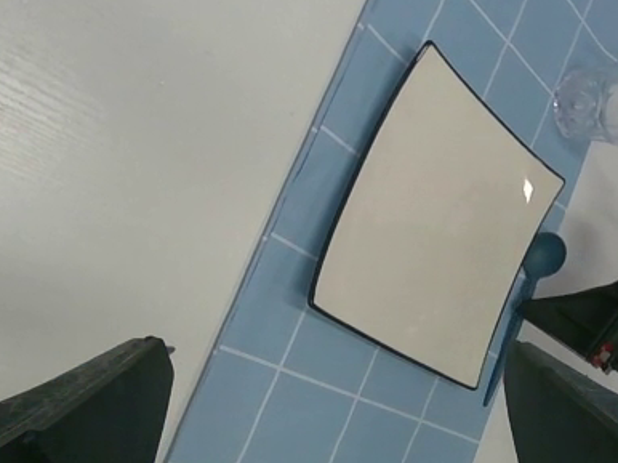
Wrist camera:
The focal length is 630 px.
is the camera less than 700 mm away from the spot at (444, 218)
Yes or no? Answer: Yes.
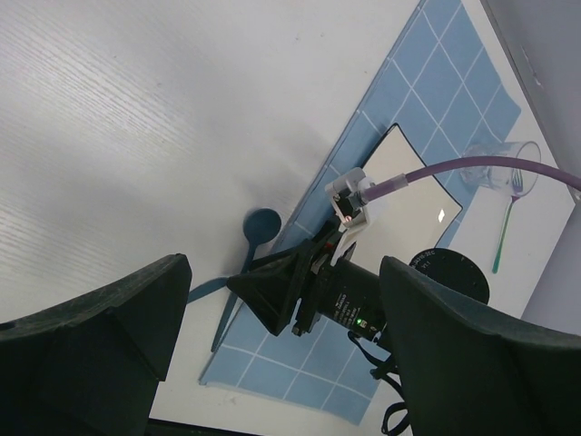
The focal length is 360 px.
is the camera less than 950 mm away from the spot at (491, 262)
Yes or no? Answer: Yes.
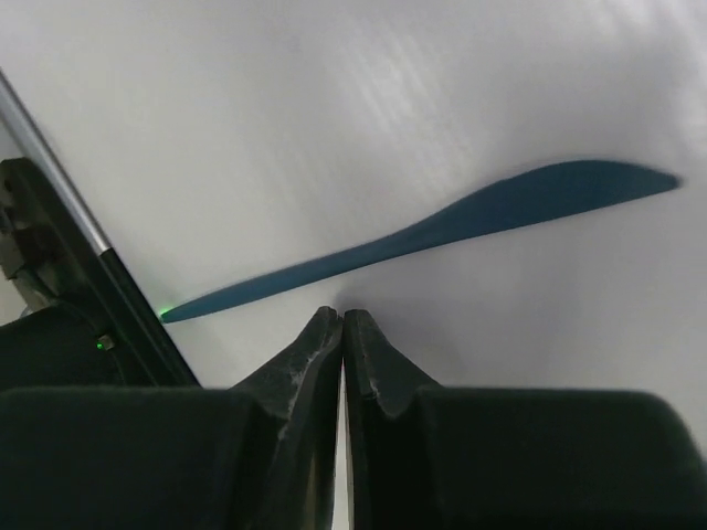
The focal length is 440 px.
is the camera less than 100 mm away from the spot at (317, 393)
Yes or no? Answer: Yes.
